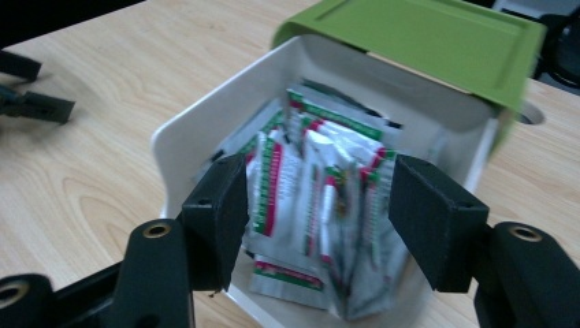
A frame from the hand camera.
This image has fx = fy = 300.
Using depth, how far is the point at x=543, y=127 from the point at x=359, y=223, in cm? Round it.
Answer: around 31 cm
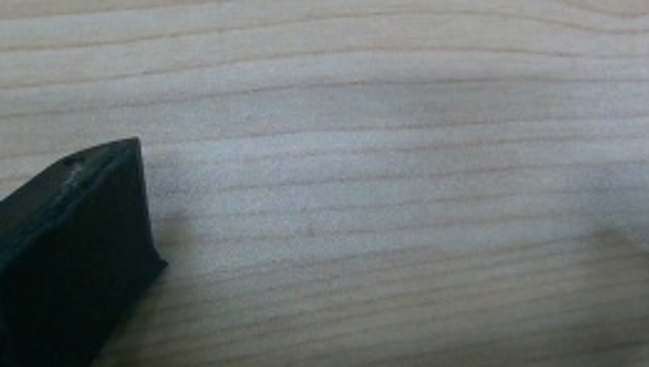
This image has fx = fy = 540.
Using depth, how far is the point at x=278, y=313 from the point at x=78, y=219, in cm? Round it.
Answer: around 4 cm
